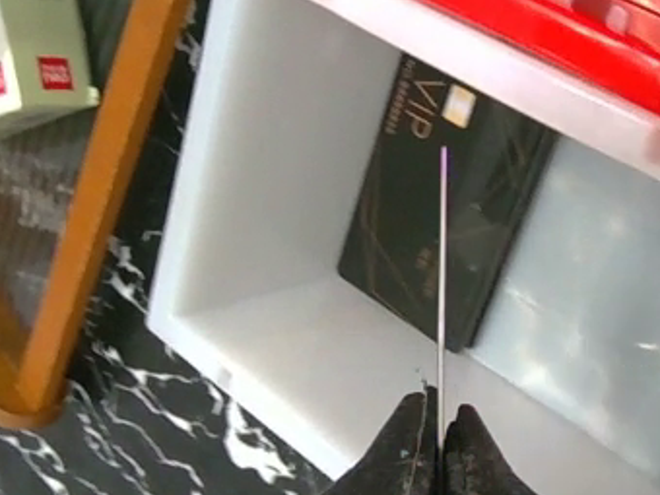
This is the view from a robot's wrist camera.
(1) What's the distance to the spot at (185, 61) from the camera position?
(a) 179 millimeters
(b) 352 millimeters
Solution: b
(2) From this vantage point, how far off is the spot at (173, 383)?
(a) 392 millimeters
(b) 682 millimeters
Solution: a
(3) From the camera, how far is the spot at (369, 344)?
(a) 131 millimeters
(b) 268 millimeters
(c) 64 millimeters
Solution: b
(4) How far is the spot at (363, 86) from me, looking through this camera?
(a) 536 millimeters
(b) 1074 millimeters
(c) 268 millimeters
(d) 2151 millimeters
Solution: c
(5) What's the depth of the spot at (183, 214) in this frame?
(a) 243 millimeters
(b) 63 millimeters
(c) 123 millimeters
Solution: a
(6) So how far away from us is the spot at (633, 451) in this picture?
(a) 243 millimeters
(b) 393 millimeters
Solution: a
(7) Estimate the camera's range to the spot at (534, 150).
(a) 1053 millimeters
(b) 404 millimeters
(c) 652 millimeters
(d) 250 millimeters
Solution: d
